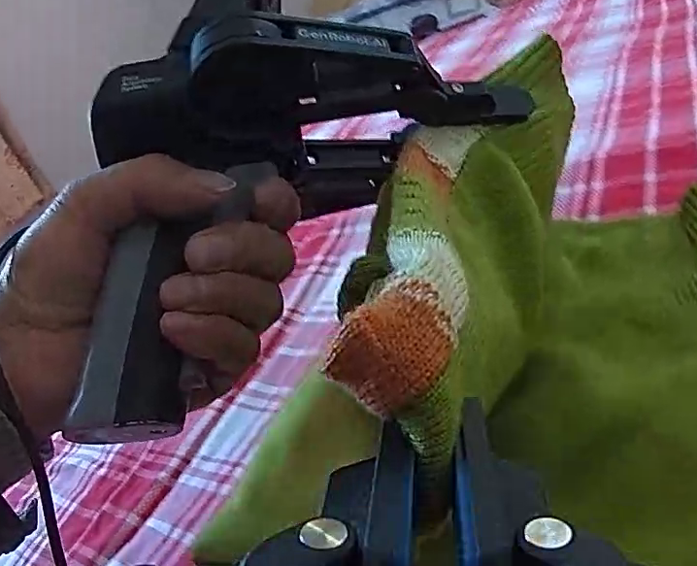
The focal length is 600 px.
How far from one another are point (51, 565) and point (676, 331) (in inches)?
15.76

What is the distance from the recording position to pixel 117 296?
19.6 cm

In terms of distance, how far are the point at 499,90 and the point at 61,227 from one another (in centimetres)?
18.8

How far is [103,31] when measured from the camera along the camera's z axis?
74.93 inches

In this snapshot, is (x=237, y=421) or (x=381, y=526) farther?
(x=237, y=421)

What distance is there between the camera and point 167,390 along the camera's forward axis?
18.9 cm

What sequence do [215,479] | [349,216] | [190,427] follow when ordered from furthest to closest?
[349,216]
[190,427]
[215,479]

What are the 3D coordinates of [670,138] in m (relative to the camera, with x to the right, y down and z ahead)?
(0.247, -0.112, 0.404)

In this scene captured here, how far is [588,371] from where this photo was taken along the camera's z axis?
0.24 m

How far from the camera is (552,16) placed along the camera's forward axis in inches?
38.35

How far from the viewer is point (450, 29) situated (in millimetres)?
1346

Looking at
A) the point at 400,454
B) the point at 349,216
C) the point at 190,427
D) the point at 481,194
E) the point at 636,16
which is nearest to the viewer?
the point at 400,454

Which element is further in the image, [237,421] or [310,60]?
[237,421]

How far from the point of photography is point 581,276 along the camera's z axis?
31.3cm

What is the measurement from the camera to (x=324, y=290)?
488 mm

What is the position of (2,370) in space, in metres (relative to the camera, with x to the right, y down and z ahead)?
(-0.125, 0.032, 0.186)

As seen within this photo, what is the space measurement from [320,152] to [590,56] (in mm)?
563

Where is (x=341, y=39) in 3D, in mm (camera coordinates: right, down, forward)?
(-4, -88, 203)

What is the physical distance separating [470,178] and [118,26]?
2146 mm

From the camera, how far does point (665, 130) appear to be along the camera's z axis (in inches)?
16.68

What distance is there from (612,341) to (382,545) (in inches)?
8.27

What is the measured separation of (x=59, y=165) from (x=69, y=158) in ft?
0.14

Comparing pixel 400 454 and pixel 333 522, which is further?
pixel 400 454
